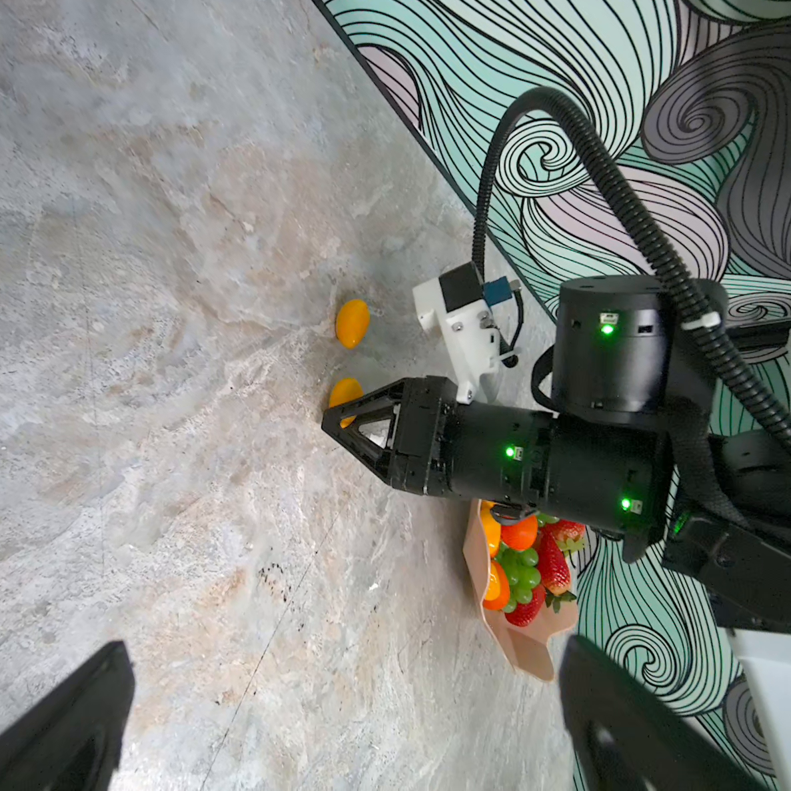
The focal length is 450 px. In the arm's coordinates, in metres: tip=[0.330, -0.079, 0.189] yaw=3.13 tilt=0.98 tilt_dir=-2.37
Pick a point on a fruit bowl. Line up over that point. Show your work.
Fruit bowl: at (529, 652)
Spot straight below the gripper: (76, 555)
Gap right in the picture ≈ 0.406 m
Gap up in the picture ≈ -0.130 m
Picture right, in the arm's axes = (cos(yaw), sin(yaw)) = (cos(3.13), sin(3.13)) = (-1.000, 0.012)
Picture up, in the arm's axes = (-sin(yaw), cos(yaw)) = (-0.012, -1.000)
Move = gap right × picture right + gap up × picture up = 0.406 × (-1.000, 0.012) + (-0.130) × (-0.012, -1.000) = (-0.404, 0.135) m
Goal = tip + move = (0.330, -0.079) + (-0.404, 0.135) = (-0.074, 0.056) m
Distance to move = √((-0.404)² + 0.135²) = 0.426 m
Lined up already (within 0.02 m)? 0.426 ≥ 0.02, so no
